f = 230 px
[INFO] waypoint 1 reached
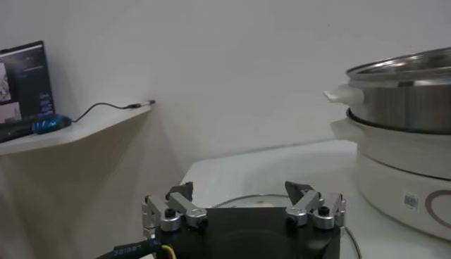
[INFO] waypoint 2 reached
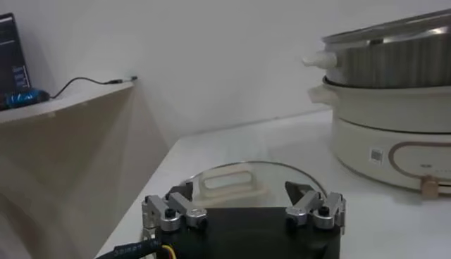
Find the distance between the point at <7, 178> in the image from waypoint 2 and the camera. approximately 85.7 centimetres
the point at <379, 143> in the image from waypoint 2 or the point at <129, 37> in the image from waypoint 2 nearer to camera the point at <379, 143> in the image from waypoint 2
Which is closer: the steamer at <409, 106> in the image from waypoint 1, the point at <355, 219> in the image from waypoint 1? the steamer at <409, 106> in the image from waypoint 1
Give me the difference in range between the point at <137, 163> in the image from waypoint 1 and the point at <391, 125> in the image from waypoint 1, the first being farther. approximately 48.8 centimetres
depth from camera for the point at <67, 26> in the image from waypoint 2 approximately 68.2 centimetres
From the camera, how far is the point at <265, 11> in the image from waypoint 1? approximately 62.1 centimetres
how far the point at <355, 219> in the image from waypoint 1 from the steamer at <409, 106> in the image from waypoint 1 approximately 18.9 centimetres
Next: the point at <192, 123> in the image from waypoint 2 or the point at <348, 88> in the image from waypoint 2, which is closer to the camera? the point at <348, 88> in the image from waypoint 2
